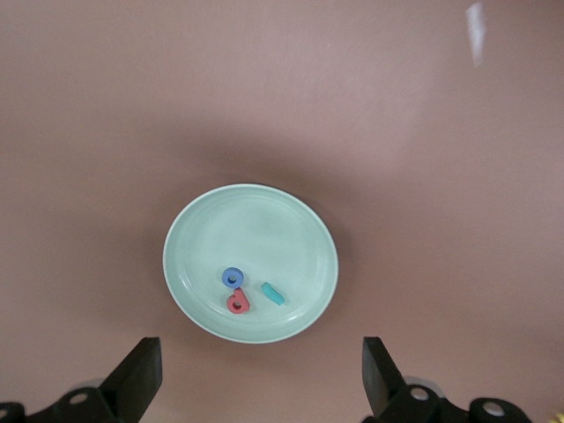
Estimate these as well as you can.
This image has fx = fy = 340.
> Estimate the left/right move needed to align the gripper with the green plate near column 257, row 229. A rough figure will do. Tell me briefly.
Best guess: 21 millimeters to the left.
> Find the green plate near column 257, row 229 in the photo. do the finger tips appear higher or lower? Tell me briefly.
The finger tips are lower in the photo.
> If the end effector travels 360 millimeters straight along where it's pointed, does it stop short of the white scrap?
no
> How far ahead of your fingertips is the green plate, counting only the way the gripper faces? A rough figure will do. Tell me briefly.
232 millimeters more.
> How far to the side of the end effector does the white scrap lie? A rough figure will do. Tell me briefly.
For the white scrap: 194 millimeters to the right.
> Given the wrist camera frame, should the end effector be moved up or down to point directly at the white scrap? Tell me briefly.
Up in the wrist-cam view.
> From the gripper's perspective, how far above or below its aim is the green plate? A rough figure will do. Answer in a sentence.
Moving 26 millimeters up aligns it.
